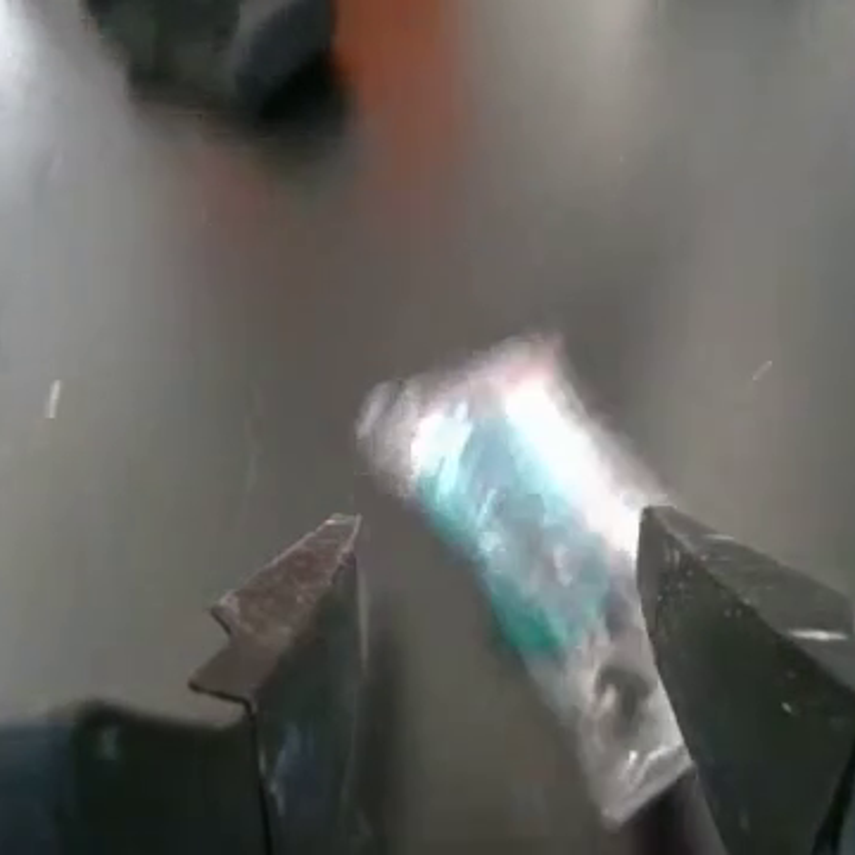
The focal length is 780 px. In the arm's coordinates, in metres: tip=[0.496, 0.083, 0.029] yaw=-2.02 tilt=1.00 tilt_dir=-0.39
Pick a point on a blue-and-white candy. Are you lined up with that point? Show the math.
Blue-and-white candy: pixel (528, 535)
Where the gripper would land, going straight down: (501, 620)
Error right in the picture ~ 0.005 m
Error up in the picture ~ 0.015 m
Picture right, in the arm's axes = (cos(yaw), sin(yaw)) = (cos(-2.02), sin(-2.02)) = (-0.434, -0.901)
Picture up, in the arm's axes = (-sin(yaw), cos(yaw)) = (0.901, -0.434)
Move = error right * picture right + error up * picture up = 0.005 * (-0.434, -0.901) + 0.015 * (0.901, -0.434) = (0.011, -0.011) m
Target = tip + move = (0.496, 0.083) + (0.011, -0.011) = (0.507, 0.072) m
Distance to move = sqrt(0.011**2 + (-0.011)**2) = 0.016 m
Lined up (within 0.02 m)? 0.016 < 0.02, so yes
